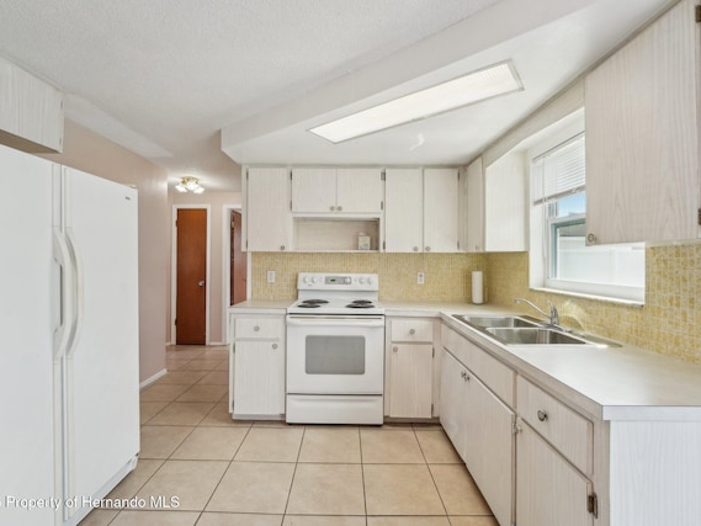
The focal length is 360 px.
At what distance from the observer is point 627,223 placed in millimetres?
1277

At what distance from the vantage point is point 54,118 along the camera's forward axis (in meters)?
2.15

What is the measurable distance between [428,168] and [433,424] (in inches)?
81.5

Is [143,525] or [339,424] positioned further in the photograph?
[339,424]

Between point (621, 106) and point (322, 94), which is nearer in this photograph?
point (621, 106)

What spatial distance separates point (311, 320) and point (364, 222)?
3.73 feet

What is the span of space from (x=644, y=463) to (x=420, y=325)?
177 centimetres

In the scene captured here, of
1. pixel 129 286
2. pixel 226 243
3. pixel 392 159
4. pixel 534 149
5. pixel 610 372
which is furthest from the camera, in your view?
pixel 226 243

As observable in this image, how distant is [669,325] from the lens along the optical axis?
4.74 ft

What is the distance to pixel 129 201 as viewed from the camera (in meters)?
2.04

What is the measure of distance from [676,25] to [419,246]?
6.97ft

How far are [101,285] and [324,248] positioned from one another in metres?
1.85

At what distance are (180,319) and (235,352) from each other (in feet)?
9.69

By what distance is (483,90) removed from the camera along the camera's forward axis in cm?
180

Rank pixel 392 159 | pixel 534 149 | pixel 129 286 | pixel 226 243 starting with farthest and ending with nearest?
pixel 226 243
pixel 392 159
pixel 534 149
pixel 129 286

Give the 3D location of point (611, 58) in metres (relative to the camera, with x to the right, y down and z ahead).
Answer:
(0.98, -0.76, 1.36)

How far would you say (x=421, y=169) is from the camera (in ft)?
10.2

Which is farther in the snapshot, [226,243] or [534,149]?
[226,243]

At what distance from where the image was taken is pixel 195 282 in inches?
206

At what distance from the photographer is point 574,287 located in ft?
7.17

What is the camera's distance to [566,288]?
2282 millimetres

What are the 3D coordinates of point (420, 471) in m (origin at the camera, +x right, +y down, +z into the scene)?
(0.42, 1.24, 2.16)

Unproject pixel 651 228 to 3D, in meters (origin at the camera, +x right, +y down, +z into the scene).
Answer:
(0.97, -0.11, 1.18)
